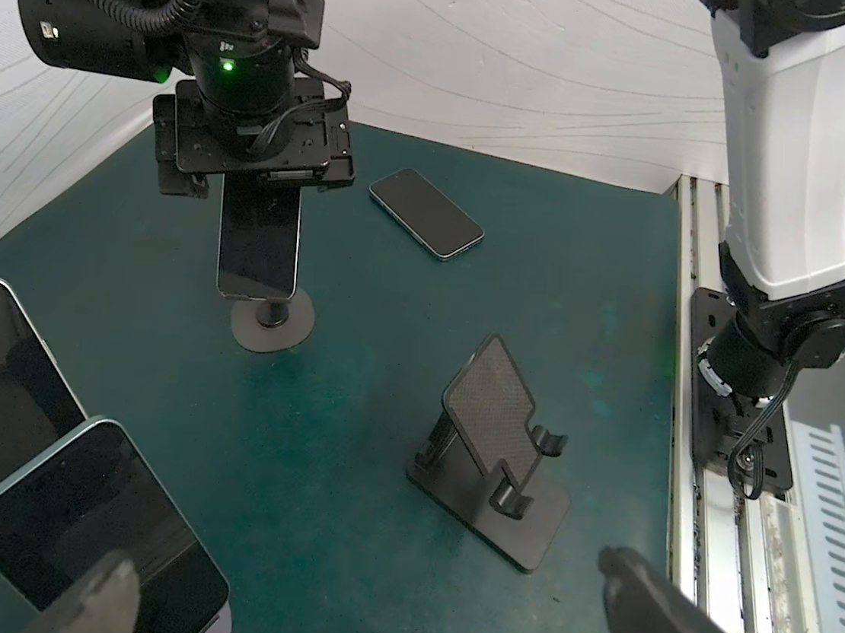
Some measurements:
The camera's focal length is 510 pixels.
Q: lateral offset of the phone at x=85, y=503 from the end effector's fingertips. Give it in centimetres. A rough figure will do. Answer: 13 centimetres left
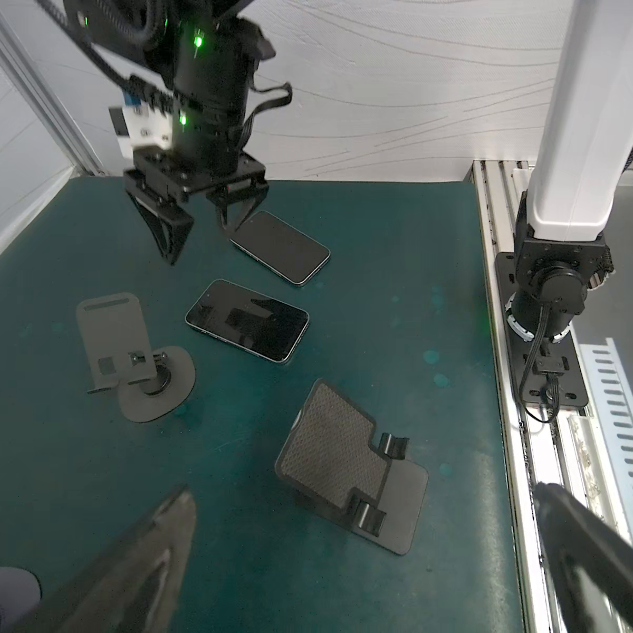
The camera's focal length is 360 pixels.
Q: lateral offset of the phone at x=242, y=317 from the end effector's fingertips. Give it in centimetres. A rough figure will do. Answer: 15 centimetres left
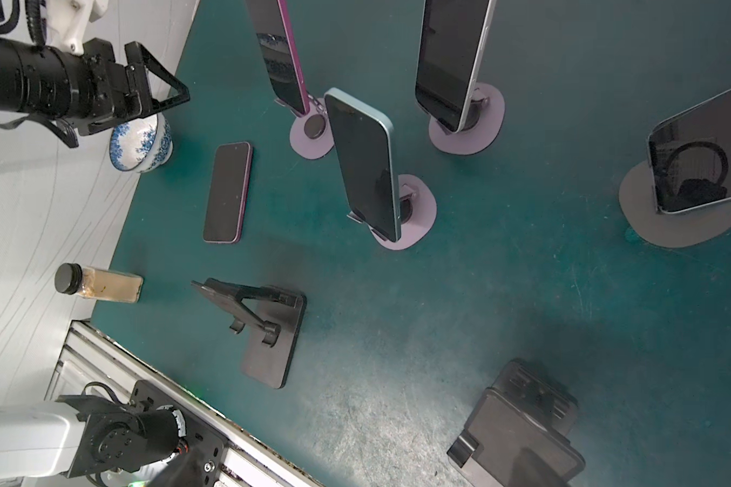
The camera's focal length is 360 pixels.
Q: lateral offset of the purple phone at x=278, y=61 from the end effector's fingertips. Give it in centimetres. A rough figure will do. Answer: 8 centimetres left
